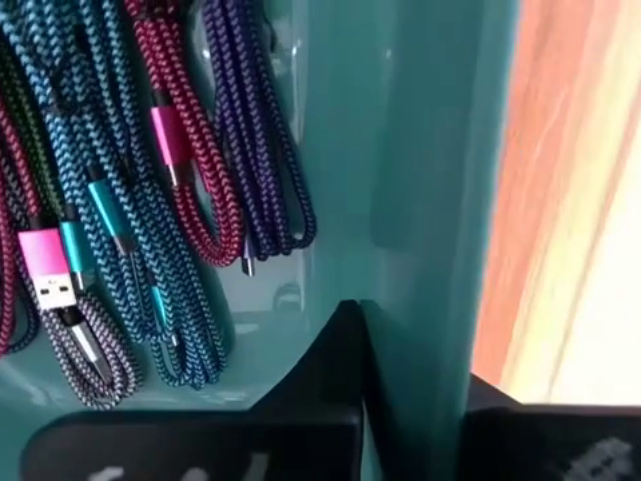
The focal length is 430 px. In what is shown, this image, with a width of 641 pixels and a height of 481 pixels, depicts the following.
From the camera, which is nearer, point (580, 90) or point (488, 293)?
point (580, 90)

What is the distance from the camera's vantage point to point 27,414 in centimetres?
16.9

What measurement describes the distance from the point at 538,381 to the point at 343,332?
0.142 metres

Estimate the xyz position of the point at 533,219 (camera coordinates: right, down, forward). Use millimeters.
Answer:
(81, -8, 164)

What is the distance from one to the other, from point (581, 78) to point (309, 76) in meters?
0.095

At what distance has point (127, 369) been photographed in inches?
6.09

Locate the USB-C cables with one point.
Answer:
(100, 201)

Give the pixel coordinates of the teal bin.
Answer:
(436, 159)

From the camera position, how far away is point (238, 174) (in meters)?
0.134

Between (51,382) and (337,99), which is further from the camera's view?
(51,382)

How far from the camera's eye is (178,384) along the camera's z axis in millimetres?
160

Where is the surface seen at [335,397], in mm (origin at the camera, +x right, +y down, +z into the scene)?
(2, 22, 61)

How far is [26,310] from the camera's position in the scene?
0.495ft

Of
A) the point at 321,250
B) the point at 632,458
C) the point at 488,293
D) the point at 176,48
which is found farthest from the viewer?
the point at 488,293

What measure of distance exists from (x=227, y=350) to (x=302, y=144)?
0.262ft

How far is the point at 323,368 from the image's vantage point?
0.229ft

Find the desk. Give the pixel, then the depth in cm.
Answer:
[622,201], 16.1 cm

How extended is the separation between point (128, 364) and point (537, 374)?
0.543 ft

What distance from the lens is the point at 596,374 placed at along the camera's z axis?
0.185 m

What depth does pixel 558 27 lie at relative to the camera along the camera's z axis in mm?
144
